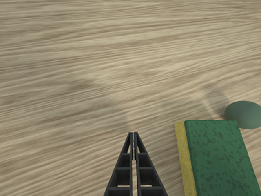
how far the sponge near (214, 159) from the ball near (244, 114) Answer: They're about 7.4 centimetres apart.
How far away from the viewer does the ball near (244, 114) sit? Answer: The camera is 12.8 centimetres from the ball near (244, 114).
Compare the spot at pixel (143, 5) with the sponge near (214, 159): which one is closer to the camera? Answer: The closer one is the sponge near (214, 159).
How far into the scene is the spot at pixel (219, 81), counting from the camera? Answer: Somewhere near 18.0 centimetres.
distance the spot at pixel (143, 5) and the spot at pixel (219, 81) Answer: I'd say 22.4 centimetres.
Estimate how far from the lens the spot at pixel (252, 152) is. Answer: 14.6 centimetres from the camera.
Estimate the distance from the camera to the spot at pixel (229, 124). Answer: That's 12.4 centimetres.
